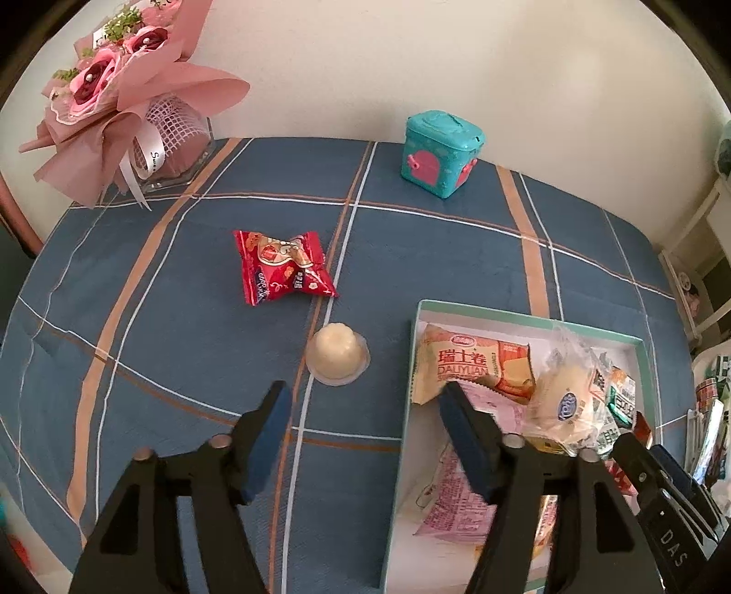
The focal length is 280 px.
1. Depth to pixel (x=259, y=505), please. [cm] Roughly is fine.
16 cm
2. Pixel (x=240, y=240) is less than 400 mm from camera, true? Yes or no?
Yes
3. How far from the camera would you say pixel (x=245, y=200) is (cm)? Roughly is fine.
28 cm
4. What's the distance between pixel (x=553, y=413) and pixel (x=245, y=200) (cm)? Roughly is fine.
35 cm
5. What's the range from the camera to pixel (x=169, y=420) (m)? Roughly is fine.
0.18 m
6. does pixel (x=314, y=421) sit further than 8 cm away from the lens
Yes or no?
Yes
